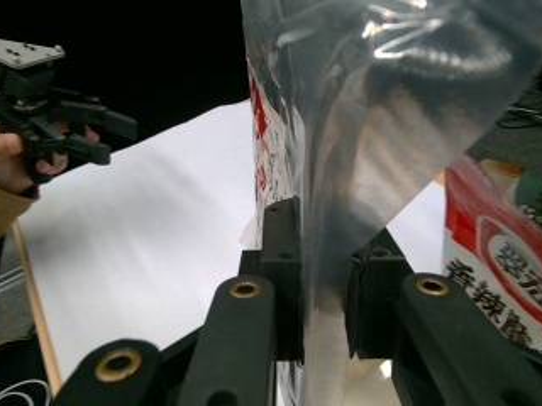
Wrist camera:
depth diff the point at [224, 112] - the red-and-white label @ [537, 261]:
530 millimetres
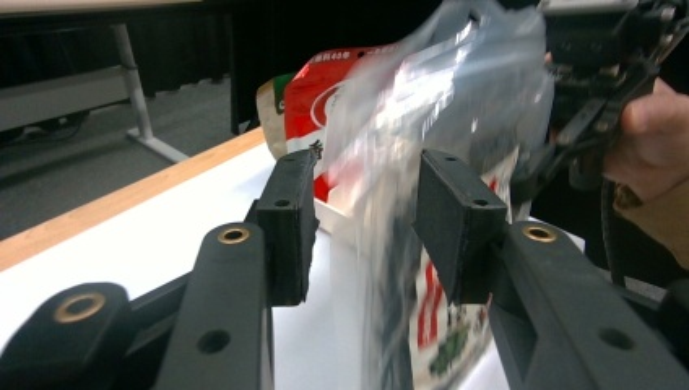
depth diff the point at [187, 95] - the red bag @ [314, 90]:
1964 millimetres
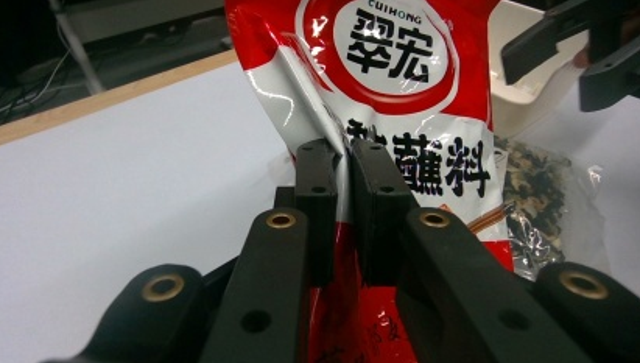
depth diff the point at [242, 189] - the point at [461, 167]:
162 millimetres
